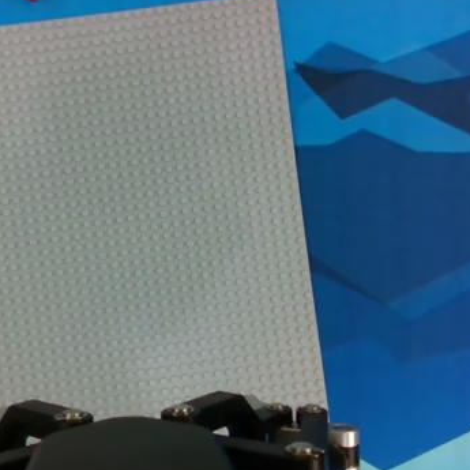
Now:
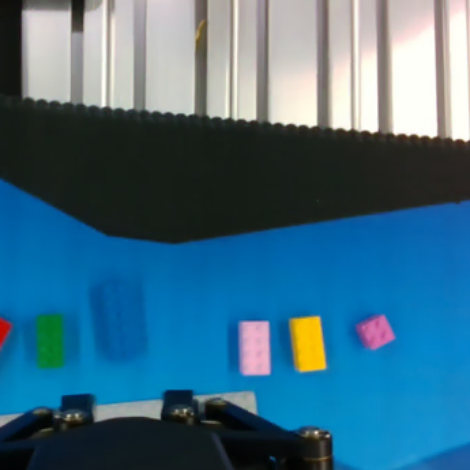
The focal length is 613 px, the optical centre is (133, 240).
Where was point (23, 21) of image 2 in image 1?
out of view
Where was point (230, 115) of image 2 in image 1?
out of view
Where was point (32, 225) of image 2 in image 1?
out of view
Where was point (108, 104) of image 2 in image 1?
out of view
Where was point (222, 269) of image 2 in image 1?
out of view
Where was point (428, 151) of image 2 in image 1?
out of view
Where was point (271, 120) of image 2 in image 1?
out of view
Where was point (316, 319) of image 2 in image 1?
out of view
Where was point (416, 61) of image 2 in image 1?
out of view
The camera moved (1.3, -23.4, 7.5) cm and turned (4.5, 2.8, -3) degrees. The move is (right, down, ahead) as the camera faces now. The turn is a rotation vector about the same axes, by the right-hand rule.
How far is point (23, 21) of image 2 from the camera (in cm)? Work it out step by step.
Match in image 1: out of view, so can't triangulate
Depth ≈ 39.6 cm
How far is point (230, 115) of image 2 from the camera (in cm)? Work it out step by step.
Match in image 1: out of view, so can't triangulate
Depth ≈ 40.3 cm
